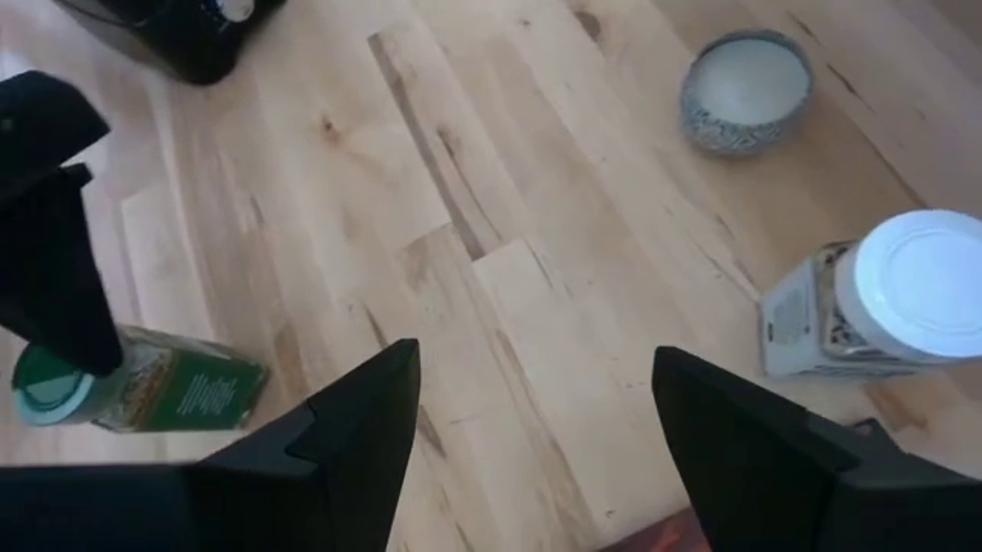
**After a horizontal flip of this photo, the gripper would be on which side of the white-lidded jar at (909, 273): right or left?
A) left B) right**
B

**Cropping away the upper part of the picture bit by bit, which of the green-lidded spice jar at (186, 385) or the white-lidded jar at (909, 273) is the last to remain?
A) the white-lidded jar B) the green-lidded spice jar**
B

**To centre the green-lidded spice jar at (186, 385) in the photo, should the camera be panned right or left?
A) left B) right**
A

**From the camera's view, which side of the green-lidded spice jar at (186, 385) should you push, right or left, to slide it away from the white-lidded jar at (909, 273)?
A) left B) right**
B

